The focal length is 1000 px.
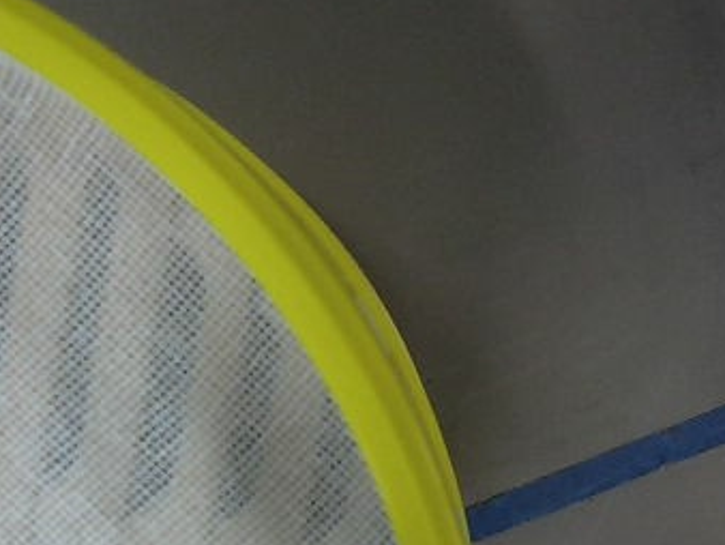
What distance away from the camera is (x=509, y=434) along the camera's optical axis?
0.863ft

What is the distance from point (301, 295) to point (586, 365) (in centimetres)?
14.9

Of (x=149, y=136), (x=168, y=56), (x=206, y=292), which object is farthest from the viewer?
(x=168, y=56)

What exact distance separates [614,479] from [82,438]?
15.2cm

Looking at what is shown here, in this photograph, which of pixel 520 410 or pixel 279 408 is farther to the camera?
pixel 520 410

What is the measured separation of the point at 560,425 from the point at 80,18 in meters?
0.161

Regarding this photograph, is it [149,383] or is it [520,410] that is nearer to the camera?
[149,383]

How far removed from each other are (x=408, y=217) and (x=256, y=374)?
100mm

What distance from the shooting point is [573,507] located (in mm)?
265

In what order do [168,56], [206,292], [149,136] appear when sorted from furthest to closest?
[168,56], [206,292], [149,136]

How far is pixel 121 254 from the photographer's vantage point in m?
0.167

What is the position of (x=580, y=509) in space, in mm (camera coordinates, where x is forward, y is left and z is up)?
(265, -59, -64)

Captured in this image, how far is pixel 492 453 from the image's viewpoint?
0.863 feet

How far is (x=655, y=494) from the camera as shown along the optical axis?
0.872ft

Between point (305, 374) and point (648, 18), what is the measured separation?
149 mm

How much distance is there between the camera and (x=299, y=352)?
0.544 feet

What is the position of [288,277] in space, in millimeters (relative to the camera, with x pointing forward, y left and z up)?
(132, 10, -1)

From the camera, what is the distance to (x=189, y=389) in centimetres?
17.0

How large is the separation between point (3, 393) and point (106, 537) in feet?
0.099

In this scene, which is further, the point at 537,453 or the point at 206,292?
the point at 537,453

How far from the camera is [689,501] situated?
26.6cm

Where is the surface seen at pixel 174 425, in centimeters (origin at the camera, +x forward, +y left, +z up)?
(17.0, 3.2, -2.6)

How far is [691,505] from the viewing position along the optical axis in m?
0.266
